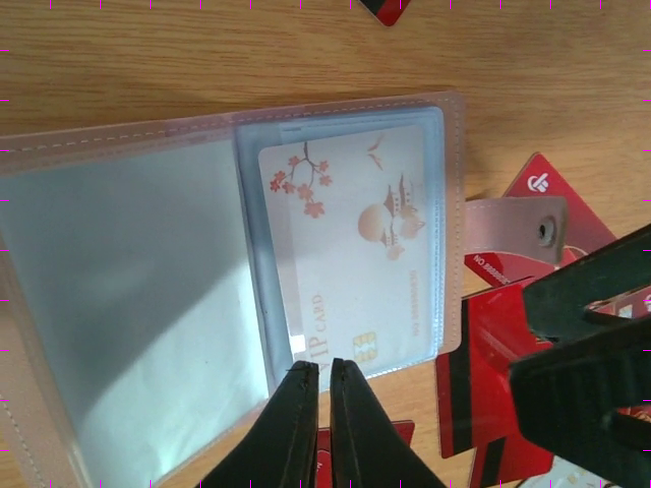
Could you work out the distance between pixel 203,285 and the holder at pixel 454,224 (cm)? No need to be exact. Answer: 9 centimetres
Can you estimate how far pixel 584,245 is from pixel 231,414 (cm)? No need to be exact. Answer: 17 centimetres
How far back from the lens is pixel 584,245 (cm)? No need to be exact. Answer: 18 centimetres
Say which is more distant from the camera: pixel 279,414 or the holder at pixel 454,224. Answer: the holder at pixel 454,224
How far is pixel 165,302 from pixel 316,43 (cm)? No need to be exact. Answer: 9 centimetres
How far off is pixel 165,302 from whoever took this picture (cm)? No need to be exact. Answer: 10 centimetres
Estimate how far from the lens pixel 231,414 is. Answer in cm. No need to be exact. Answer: 13 centimetres
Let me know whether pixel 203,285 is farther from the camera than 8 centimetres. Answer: yes
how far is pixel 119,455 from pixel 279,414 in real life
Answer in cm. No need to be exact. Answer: 6 centimetres
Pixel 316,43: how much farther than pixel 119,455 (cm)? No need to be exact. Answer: 2 centimetres
